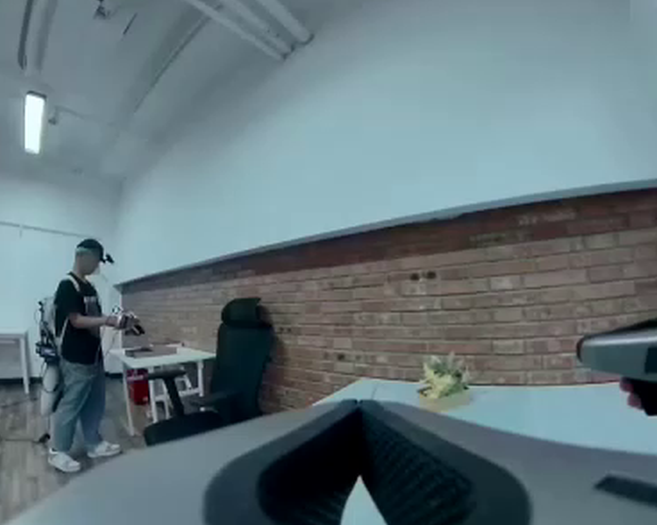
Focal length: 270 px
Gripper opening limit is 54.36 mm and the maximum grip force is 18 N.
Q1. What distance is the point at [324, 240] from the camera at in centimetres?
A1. The point at [324, 240] sits about 138 cm away.

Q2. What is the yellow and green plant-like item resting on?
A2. It is resting on a white table by the brick wall.

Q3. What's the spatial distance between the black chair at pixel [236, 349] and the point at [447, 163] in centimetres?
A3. Around 144 cm, point to point.

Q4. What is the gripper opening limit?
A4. The gripper opening limit is 54.36 mm.

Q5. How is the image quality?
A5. Slightly blurry, with a cool bluish tint

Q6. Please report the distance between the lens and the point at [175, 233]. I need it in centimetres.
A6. About 223 cm from the camera.

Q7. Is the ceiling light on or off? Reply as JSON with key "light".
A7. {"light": "on"}

